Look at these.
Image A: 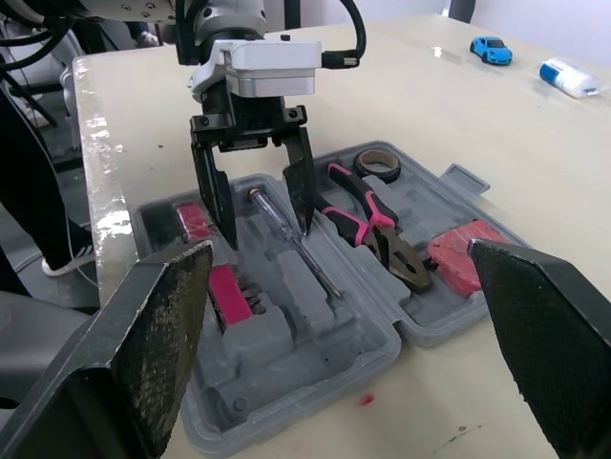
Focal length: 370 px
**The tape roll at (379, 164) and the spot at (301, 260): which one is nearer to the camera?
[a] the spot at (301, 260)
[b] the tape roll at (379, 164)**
[a] the spot at (301, 260)

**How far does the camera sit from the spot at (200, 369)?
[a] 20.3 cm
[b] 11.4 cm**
[a] 20.3 cm

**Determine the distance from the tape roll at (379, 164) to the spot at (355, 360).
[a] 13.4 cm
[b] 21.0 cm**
[b] 21.0 cm

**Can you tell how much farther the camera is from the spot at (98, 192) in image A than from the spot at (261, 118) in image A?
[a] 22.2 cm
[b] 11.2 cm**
[b] 11.2 cm

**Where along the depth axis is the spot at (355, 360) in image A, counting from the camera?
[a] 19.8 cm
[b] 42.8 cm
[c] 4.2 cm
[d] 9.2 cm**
[a] 19.8 cm

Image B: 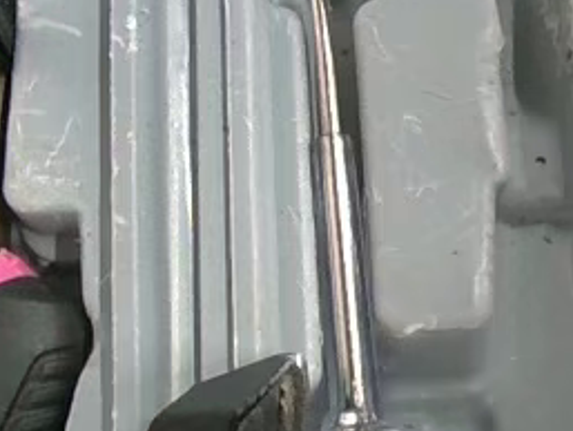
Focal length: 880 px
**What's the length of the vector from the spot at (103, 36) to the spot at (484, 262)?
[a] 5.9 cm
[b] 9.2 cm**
[a] 5.9 cm

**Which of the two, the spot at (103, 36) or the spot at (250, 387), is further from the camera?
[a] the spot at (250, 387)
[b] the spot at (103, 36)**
[b] the spot at (103, 36)

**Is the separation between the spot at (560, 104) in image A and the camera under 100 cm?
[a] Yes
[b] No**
[a] Yes

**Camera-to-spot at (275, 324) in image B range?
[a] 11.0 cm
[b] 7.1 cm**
[a] 11.0 cm

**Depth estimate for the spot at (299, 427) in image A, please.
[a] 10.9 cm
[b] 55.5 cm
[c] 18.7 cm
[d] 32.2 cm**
[c] 18.7 cm

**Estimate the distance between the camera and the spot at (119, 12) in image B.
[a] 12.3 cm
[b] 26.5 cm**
[a] 12.3 cm

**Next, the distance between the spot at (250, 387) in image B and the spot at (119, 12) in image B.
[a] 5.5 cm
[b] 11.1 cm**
[a] 5.5 cm

